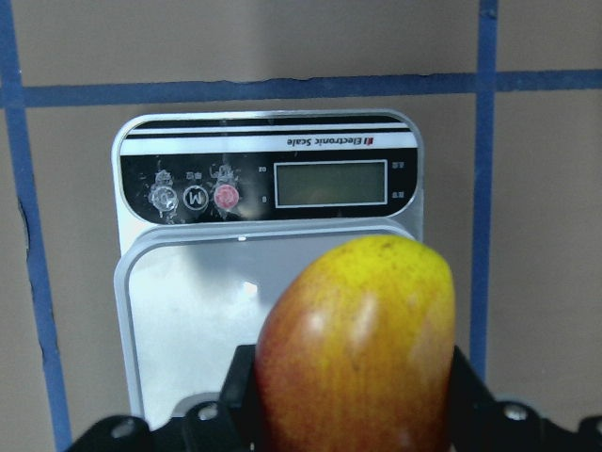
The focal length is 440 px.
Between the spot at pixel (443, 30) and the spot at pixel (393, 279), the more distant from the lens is the spot at pixel (443, 30).
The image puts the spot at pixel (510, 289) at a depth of 25.3 centimeters.
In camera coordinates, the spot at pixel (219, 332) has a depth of 20.8 centimeters.
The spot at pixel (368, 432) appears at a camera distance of 11.6 centimeters.
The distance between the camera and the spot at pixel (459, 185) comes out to 24.0 centimeters.
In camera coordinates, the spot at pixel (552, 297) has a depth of 25.6 centimeters.
